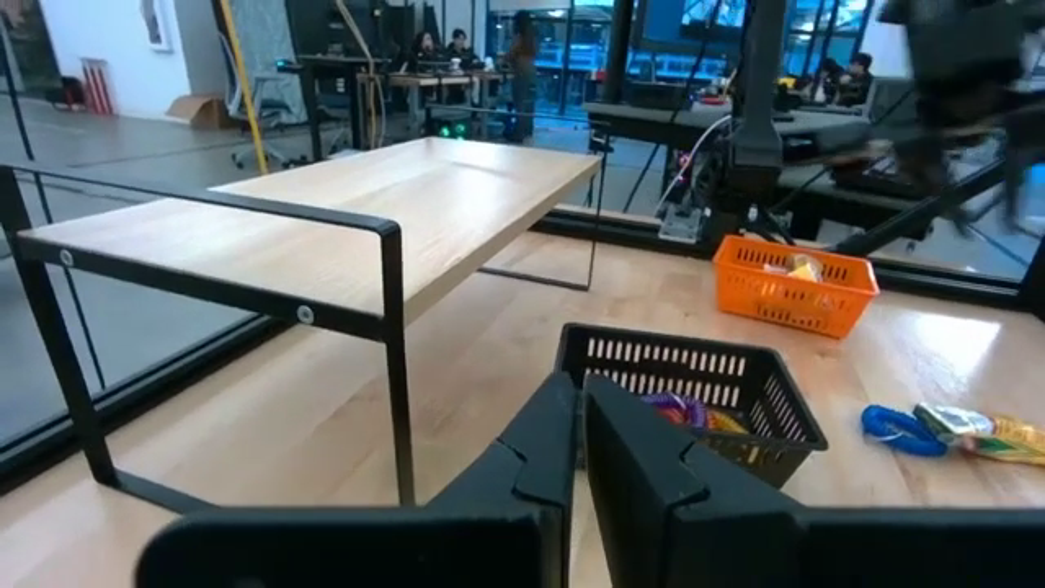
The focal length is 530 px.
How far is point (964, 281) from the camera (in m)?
0.657
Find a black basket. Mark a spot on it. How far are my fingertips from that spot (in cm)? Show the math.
Where the fingertips would meet: at (575, 391), depth ≈ 11.0 cm
Black basket: at (730, 374), depth ≈ 39.3 cm
Forward = object depth - fingertip depth = 39.3 - 11.0 = 28.3 cm
Right of the fingertips ≈ 14.2 cm
Down from the fingertips ≈ 3.7 cm
Total distance = sqrt(forward^2 + right^2 + down^2) = sqrt(28.3^2 + 14.2^2 + 3.7^2) = 31.9 cm
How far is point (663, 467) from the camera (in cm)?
6.7
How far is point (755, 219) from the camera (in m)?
0.711
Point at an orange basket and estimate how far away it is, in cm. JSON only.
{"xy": [818, 307], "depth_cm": 52.5}
